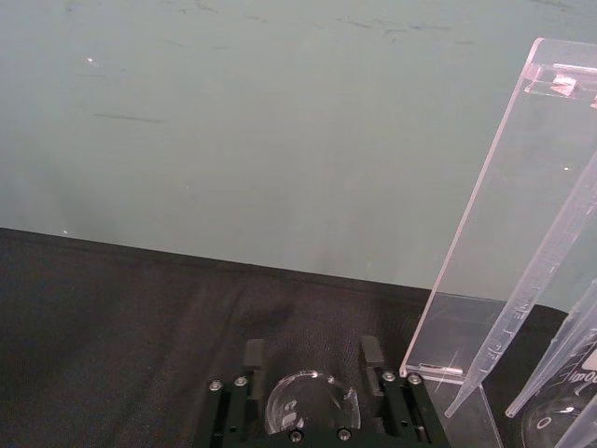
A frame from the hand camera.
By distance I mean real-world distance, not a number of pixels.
Euclidean distance pixel 398,366 to pixel 562,413: 9.6 cm
pixel 562,413 vs pixel 310,37 farther: pixel 310,37
which farther pixel 137,225 or pixel 67,413: pixel 137,225
camera range to pixel 77,77: 59.2 cm
distance camera to pixel 453,172: 61.2 cm
pixel 67,413 / pixel 310,37 distance: 51.3 cm
pixel 77,77 to pixel 453,172 dist: 63.7 cm
pixel 398,366 range from camera: 23.4 cm
